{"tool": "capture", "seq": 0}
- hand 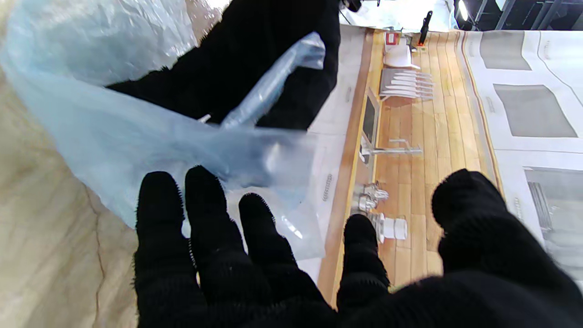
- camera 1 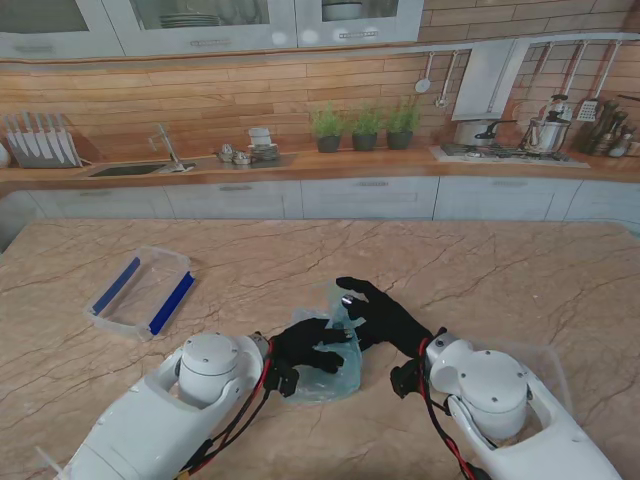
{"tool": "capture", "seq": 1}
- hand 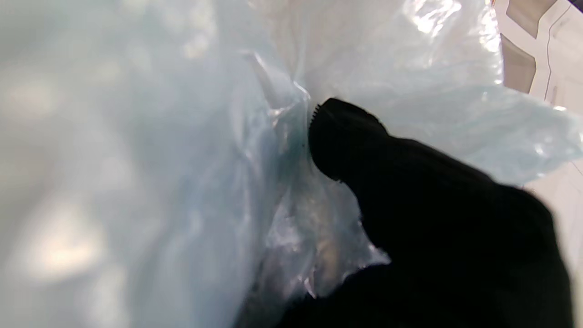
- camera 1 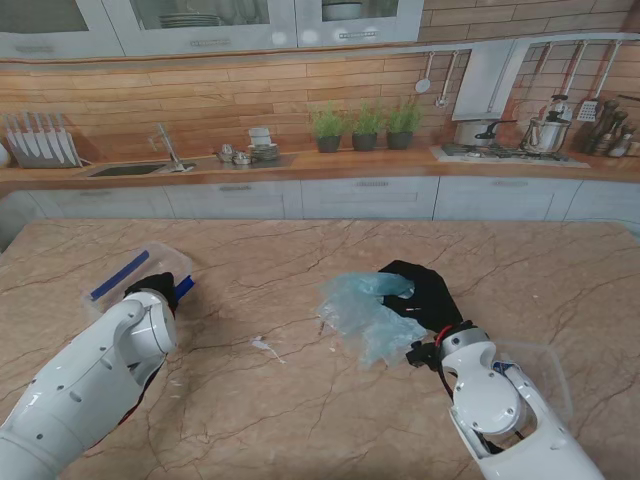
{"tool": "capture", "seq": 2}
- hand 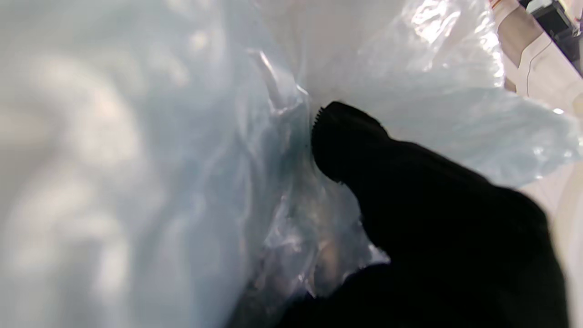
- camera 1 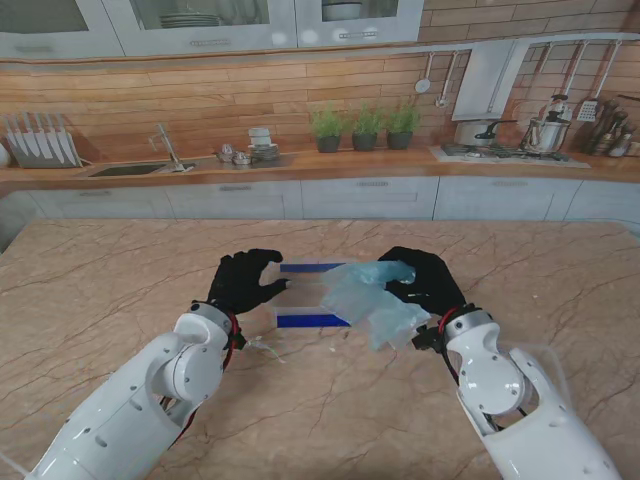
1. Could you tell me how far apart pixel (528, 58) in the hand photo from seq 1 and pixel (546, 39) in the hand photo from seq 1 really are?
Best guess: 11.6cm.
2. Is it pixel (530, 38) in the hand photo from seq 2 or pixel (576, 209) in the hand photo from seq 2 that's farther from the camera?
That's pixel (530, 38) in the hand photo from seq 2.
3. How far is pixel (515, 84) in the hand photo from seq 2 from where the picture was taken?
Maybe 70.3cm.
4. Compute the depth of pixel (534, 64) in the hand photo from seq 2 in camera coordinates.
I'd estimate 75.4cm.
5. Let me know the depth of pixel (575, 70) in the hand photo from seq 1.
Depth: 68.4cm.
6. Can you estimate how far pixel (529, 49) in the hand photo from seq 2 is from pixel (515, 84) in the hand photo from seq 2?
I'd say 17.8cm.
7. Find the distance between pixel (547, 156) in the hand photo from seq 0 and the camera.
About 53.4cm from the camera.
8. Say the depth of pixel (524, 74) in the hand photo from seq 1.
Roughly 64.4cm.
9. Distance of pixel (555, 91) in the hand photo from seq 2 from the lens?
That's 75.5cm.
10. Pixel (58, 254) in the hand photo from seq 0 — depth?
That's 15.1cm.
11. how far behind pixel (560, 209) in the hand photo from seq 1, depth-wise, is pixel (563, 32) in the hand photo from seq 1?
That's about 16.7cm.
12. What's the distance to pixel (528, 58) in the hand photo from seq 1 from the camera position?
66.2cm or so.
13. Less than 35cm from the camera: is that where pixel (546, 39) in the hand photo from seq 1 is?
No.
